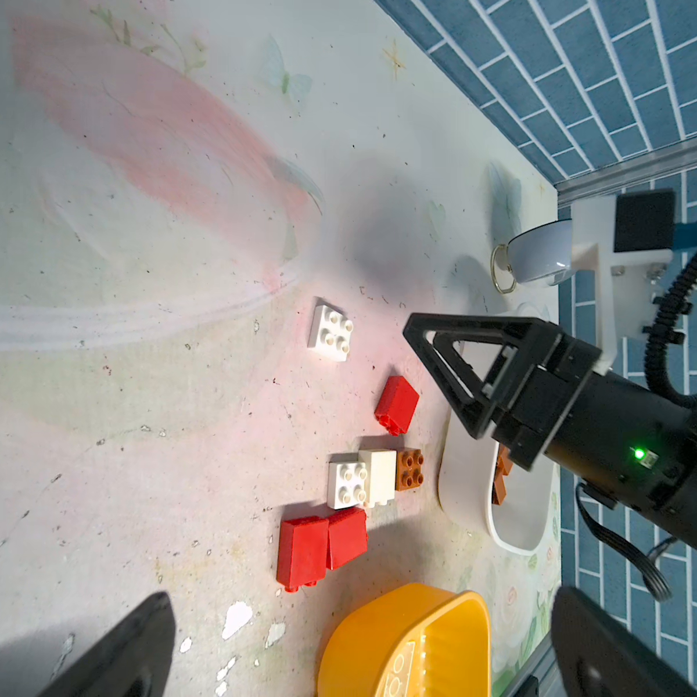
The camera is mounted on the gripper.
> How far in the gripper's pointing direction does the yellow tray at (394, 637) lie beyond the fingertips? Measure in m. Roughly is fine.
Around 0.11 m to go.
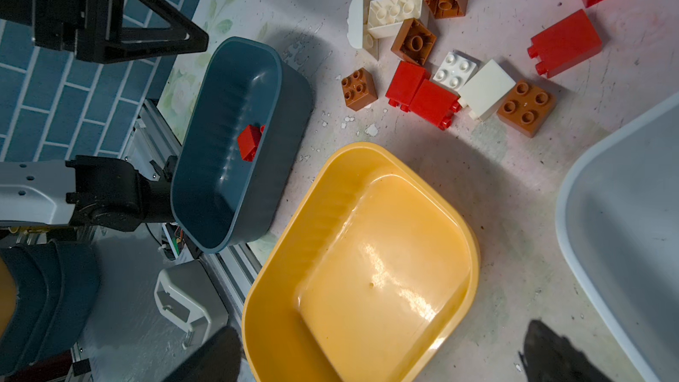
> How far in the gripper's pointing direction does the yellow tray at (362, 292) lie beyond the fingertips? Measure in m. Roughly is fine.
Around 0.16 m to go.
